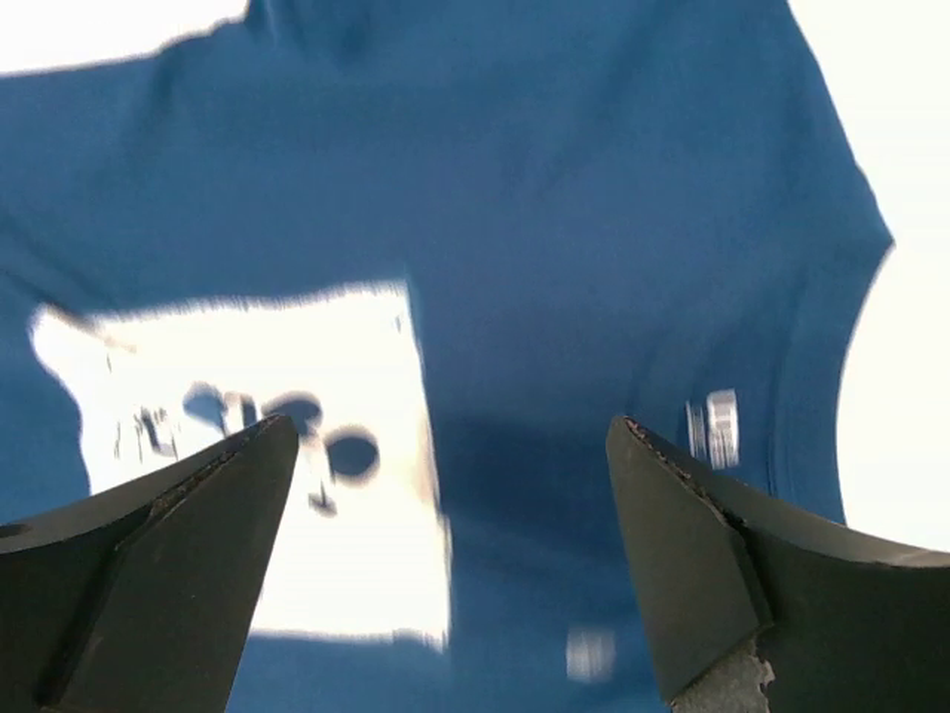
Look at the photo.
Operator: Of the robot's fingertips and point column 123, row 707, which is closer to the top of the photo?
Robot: The robot's fingertips
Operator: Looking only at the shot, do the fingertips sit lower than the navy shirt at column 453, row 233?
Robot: Yes
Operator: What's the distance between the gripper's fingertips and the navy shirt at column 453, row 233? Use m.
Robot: Approximately 0.121 m
